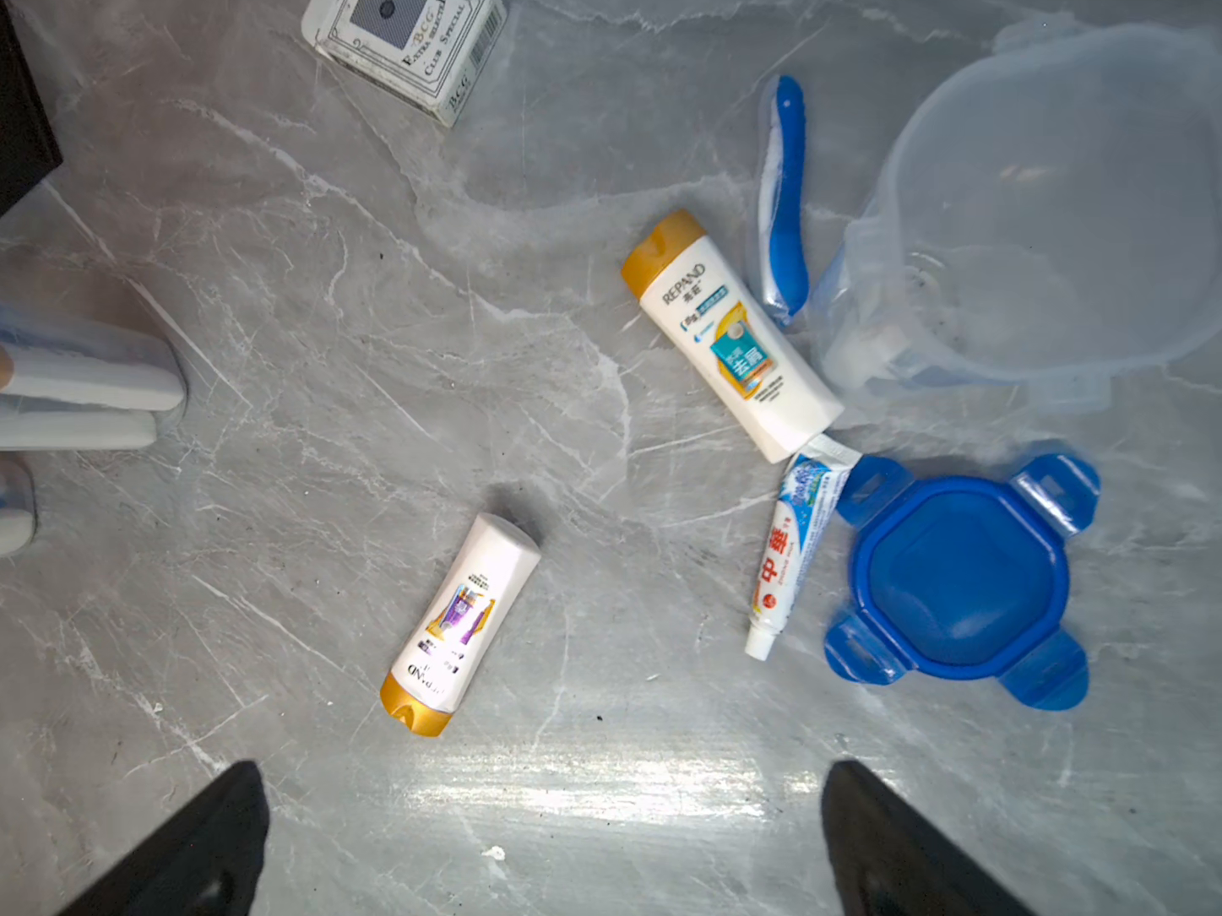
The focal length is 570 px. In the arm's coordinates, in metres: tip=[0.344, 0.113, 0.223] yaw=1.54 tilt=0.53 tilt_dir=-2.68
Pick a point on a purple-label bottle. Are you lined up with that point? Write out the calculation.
Purple-label bottle: pixel (460, 623)
Spot straight below the gripper: (655, 571)
Gap right in the image ≈ -0.099 m
Gap up in the image ≈ -0.026 m
Image right, in the arm's axes = (cos(yaw), sin(yaw)) = (cos(1.54), sin(1.54)) = (0.031, 1.000)
Image up, in the arm's axes = (-sin(yaw), cos(yaw)) = (-1.000, 0.031)
Move = gap right × image right + gap up × image up = -0.099 × (0.031, 1.000) + (-0.026) × (-1.000, 0.031) = (0.023, -0.100) m
Target = tip + move = (0.344, 0.113) + (0.023, -0.100) = (0.367, 0.013) m
Length of the move = √(0.023² + (-0.100)²) = 0.103 m
Lined up (within 0.02 m)? 0.103 ≥ 0.02, so no
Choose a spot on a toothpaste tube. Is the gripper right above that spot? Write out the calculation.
Toothpaste tube: pixel (794, 553)
Spot straight below the gripper: (655, 571)
Gap right in the image ≈ 0.067 m
Gap up in the image ≈ 0.015 m
Image right, in the arm's axes = (cos(yaw), sin(yaw)) = (cos(1.54), sin(1.54)) = (0.031, 1.000)
Image up, in the arm's axes = (-sin(yaw), cos(yaw)) = (-1.000, 0.031)
Move = gap right × image right + gap up × image up = 0.067 × (0.031, 1.000) + 0.015 × (-1.000, 0.031) = (-0.013, 0.067) m
Target = tip + move = (0.344, 0.113) + (-0.013, 0.067) = (0.331, 0.180) m
Length of the move = √((-0.013)² + 0.067²) = 0.068 m
Lined up (within 0.02 m)? 0.068 ≥ 0.02, so no
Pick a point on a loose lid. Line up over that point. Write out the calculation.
Loose lid: pixel (959, 578)
Spot straight below the gripper: (655, 571)
Gap right in the image ≈ 0.138 m
Gap up in the image ≈ 0.006 m
Image right, in the arm's axes = (cos(yaw), sin(yaw)) = (cos(1.54), sin(1.54)) = (0.031, 1.000)
Image up, in the arm's axes = (-sin(yaw), cos(yaw)) = (-1.000, 0.031)
Move = gap right × image right + gap up × image up = 0.138 × (0.031, 1.000) + 0.006 × (-1.000, 0.031) = (-0.002, 0.138) m
Target = tip + move = (0.344, 0.113) + (-0.002, 0.138) = (0.342, 0.251) m
Length of the move = √((-0.002)² + 0.138²) = 0.138 m
Lined up before the move (within 0.02 m)? 0.138 ≥ 0.02, so no
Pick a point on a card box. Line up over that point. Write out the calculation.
Card box: pixel (403, 39)
Spot straight below the gripper: (655, 571)
Gap right in the image ≈ -0.139 m
Gap up in the image ≈ 0.273 m
Image right, in the arm's axes = (cos(yaw), sin(yaw)) = (cos(1.54), sin(1.54)) = (0.031, 1.000)
Image up, in the arm's axes = (-sin(yaw), cos(yaw)) = (-1.000, 0.031)
Move = gap right × image right + gap up × image up = -0.139 × (0.031, 1.000) + 0.273 × (-1.000, 0.031) = (-0.277, -0.131) m
Target = tip + move = (0.344, 0.113) + (-0.277, -0.131) = (0.067, -0.018) m
Length of the move = √((-0.277)² + (-0.131)²) = 0.306 m
Lined up before the move (within 0.02 m)? 0.306 ≥ 0.02, so no
